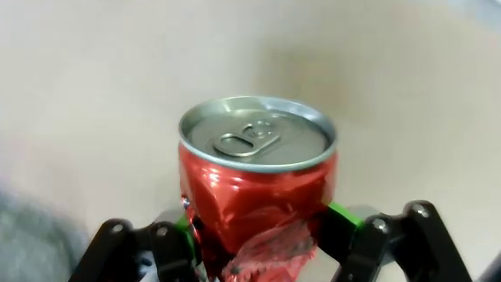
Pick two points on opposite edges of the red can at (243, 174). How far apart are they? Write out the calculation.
True size ≈ 5.7 cm
Edge pixels: (181, 177), (334, 171)
Apparent size = sqrt((334 - 181)^2 + (177 - 171)^2) = 153 px
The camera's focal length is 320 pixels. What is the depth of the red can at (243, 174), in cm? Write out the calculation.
Depth = focal length * true size / apparent size = 320 * 5.7 / 153 = 11.9 cm
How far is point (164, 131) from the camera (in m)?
0.234
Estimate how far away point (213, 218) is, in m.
0.109
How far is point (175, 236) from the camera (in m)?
0.098
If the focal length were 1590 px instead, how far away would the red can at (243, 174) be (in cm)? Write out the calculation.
Depth = focal length * true size / apparent size = 1590 * 5.7 / 153 = 59.2 cm
